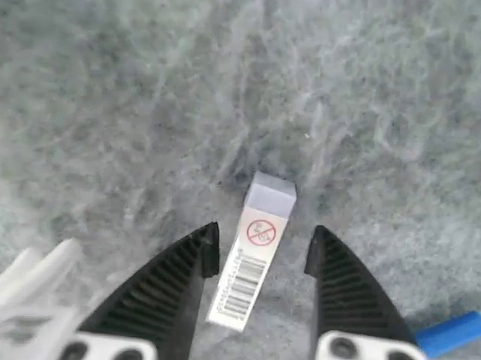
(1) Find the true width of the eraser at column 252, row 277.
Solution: 0.6 inches
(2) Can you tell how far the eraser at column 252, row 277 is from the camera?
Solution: 4.9 inches
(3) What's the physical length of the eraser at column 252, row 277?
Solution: 2.5 inches
